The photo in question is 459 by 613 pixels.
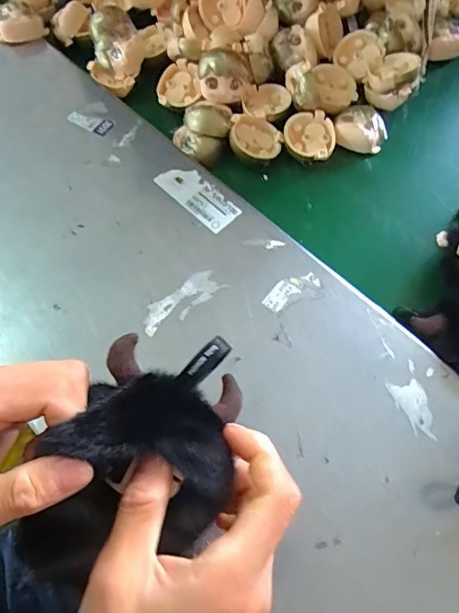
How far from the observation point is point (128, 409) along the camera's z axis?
8.66 inches

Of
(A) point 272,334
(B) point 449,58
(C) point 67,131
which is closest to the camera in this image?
(A) point 272,334

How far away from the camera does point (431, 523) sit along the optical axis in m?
0.287

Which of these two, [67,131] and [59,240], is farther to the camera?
[67,131]

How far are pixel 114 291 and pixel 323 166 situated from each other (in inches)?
8.92

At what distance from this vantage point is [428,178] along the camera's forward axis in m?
0.430

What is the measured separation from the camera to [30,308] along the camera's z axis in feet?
1.174

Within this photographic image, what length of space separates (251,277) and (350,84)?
0.791 ft

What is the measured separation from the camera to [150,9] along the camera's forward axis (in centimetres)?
49.7

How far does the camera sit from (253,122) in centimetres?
43.1

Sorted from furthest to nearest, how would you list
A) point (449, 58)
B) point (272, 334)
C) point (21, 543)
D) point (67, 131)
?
point (449, 58), point (67, 131), point (21, 543), point (272, 334)

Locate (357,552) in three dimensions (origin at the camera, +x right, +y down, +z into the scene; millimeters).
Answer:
(79, 151, 282)

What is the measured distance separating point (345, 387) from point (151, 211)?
0.704ft

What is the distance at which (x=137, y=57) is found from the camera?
0.451 metres

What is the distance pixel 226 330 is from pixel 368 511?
0.503 ft

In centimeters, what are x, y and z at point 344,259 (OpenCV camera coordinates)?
(10.2, -4.1, 40.5)

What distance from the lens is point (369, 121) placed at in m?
0.426

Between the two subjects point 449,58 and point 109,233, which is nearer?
point 109,233

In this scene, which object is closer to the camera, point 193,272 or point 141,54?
point 193,272

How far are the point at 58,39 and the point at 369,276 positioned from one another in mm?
411

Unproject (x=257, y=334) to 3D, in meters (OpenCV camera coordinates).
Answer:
(0.021, 0.021, 0.342)

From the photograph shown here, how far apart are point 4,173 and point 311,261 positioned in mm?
284

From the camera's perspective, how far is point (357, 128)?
42.2cm
